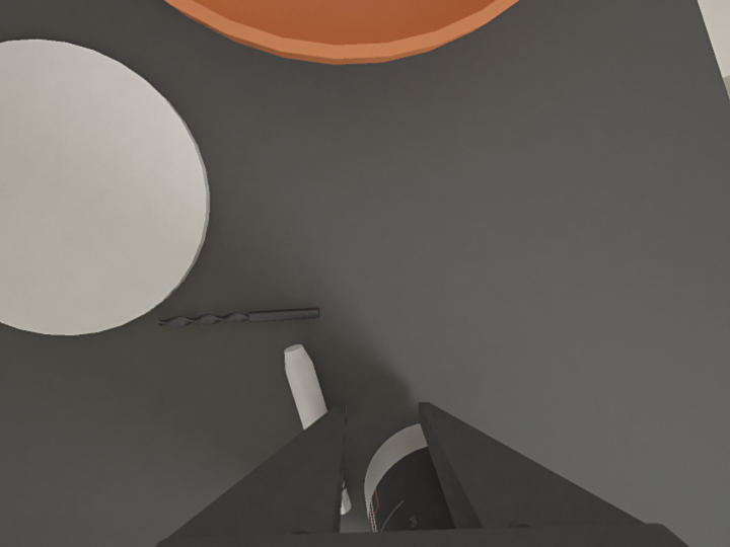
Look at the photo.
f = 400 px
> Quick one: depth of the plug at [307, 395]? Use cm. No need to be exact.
13cm.
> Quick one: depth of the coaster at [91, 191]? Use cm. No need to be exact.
12cm.
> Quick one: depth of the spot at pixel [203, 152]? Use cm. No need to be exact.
13cm.
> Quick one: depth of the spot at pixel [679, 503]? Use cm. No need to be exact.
17cm.
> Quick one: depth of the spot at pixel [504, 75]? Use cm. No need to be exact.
14cm.
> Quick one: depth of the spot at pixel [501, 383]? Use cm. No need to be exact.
15cm.
